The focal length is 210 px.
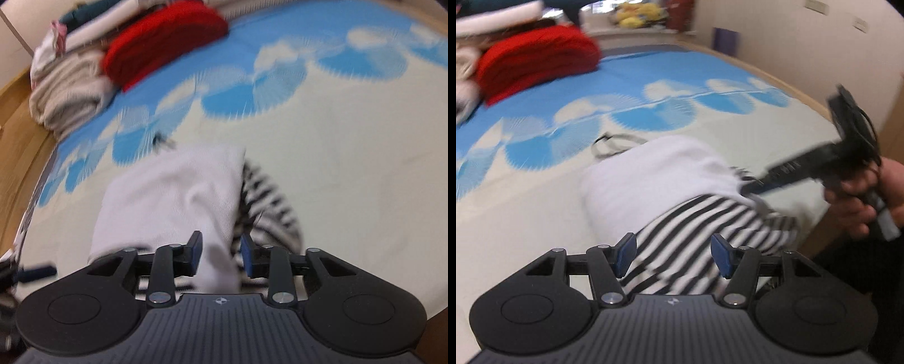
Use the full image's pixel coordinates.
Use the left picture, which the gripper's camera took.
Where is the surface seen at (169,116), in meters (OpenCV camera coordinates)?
(-0.134, -0.180, 0.498)

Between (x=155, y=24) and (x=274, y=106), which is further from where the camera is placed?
(x=155, y=24)

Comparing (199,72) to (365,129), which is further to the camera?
(199,72)

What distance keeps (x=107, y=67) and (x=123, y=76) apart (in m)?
0.090

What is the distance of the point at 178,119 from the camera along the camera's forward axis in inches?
18.47

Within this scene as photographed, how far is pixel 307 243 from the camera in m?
0.212

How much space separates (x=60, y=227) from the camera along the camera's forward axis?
1.546 ft

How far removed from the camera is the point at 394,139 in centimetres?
21.8

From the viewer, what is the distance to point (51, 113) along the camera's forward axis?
2.589 feet

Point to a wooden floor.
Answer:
(16, 146)

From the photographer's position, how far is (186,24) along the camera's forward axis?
24.23 inches

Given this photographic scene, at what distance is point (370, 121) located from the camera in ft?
0.823

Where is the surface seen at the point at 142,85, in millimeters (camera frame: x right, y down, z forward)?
(-343, -433, 764)

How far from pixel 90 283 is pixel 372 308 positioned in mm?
91

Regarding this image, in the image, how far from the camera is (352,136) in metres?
0.253

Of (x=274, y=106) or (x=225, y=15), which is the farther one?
(x=225, y=15)

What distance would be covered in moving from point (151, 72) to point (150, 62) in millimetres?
53

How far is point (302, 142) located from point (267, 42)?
44.7 cm
